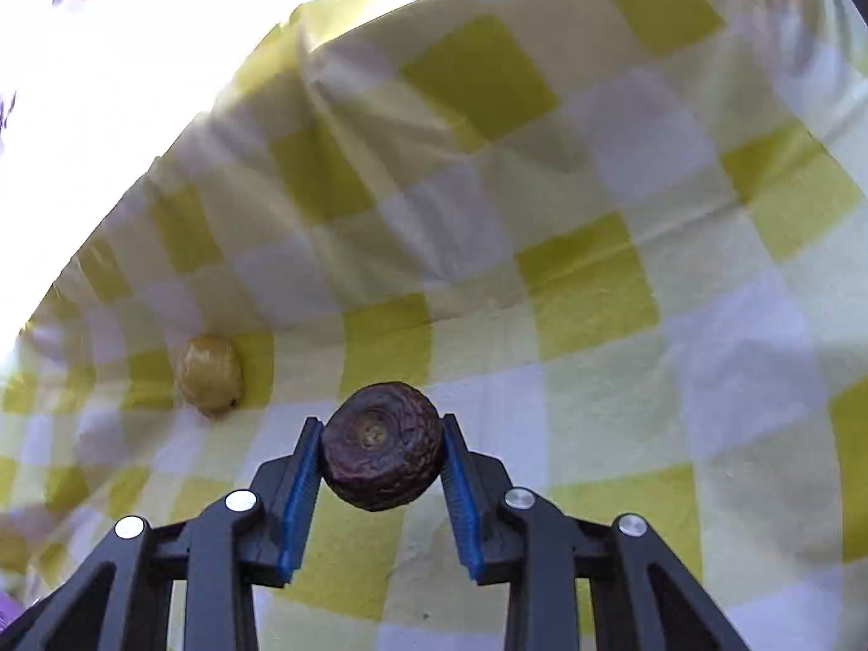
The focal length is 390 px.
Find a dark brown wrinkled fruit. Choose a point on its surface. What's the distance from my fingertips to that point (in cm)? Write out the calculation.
Where the fingertips would meet: at (385, 440), depth ≈ 12.9 cm
Dark brown wrinkled fruit: at (382, 456), depth ≈ 10.1 cm
Forward = object depth - fingertip depth = 10.1 - 12.9 = -2.8 cm
Right of the fingertips ≈ -0.1 cm
Down from the fingertips ≈ -0.3 cm
Total distance = sqrt(forward^2 + right^2 + down^2) = sqrt((-2.8)^2 + (-0.1)^2 + (-0.3)^2) = 2.8 cm
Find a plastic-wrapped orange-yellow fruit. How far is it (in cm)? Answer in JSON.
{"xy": [209, 377], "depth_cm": 25.6}
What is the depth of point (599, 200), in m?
0.15
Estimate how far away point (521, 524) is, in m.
0.07
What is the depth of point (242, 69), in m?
0.17
